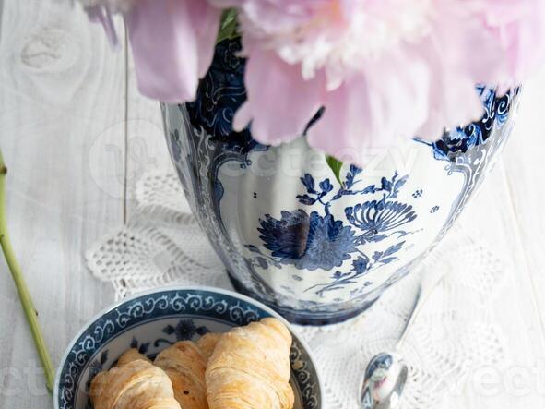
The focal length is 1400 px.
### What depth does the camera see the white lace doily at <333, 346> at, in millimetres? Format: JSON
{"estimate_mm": 875}

